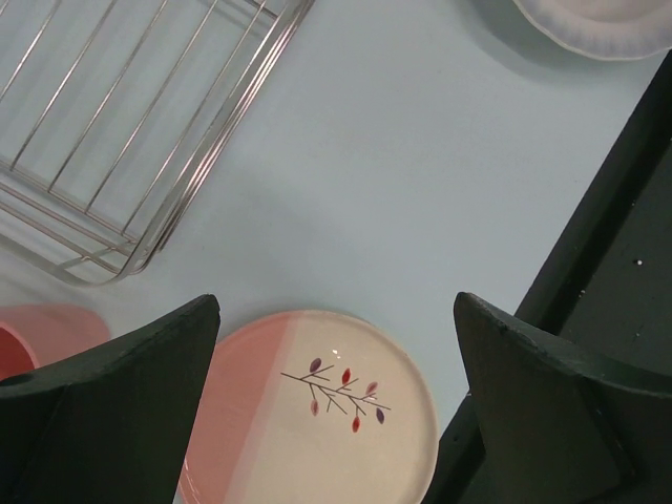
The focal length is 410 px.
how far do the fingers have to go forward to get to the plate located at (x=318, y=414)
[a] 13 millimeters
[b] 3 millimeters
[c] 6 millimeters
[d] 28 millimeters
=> d
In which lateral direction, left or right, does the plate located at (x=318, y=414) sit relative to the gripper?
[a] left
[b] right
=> a
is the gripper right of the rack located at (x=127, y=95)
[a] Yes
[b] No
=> a
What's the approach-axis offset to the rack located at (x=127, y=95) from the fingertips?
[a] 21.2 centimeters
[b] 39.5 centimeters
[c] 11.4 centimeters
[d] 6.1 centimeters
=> a
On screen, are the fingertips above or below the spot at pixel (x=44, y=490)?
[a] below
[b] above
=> b
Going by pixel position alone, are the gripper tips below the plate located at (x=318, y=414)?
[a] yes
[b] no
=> b
